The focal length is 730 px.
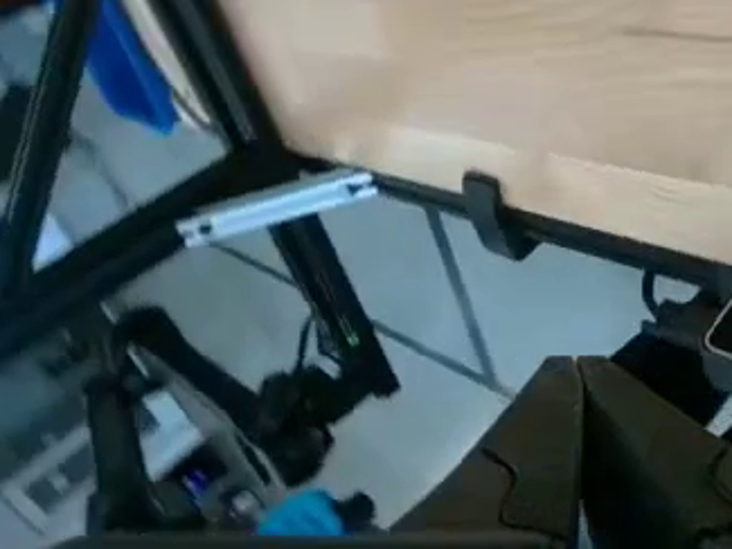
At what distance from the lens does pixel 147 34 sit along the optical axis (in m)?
0.653

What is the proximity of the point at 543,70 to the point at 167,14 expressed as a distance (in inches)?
13.56

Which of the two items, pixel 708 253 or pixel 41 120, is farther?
pixel 41 120

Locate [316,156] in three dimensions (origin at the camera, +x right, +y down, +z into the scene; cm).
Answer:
(-3.5, -9.2, 58.0)

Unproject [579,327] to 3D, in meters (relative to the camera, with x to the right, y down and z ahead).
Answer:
(0.598, 0.148, 1.961)

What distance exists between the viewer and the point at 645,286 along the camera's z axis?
0.363m

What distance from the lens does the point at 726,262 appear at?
315 millimetres

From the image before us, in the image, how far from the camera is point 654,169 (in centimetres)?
31.6

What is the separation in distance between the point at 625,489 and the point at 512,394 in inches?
100.68

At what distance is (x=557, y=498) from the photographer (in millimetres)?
62

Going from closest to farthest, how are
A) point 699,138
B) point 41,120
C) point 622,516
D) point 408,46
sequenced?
point 622,516
point 699,138
point 408,46
point 41,120

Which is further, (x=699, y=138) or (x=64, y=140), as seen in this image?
(x=64, y=140)

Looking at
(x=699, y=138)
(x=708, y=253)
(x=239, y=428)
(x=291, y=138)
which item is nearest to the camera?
(x=699, y=138)

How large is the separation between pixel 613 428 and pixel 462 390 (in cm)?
283.5

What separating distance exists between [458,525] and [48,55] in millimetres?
514

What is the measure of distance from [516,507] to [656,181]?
293 millimetres

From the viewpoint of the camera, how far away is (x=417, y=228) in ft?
7.582

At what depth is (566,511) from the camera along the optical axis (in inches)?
2.36

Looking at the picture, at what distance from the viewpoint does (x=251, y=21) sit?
52.7 cm

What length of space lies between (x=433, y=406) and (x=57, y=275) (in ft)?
9.132

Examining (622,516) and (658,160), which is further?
(658,160)

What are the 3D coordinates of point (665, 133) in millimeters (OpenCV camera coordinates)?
(131, -62, 300)

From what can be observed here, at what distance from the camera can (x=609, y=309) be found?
1810 mm
